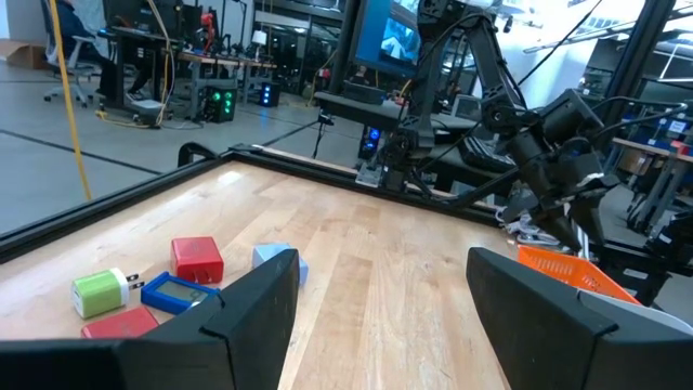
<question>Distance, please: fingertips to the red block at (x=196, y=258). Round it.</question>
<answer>12 inches</answer>
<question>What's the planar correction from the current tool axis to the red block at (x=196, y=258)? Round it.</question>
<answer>7 inches left / 5 inches down</answer>
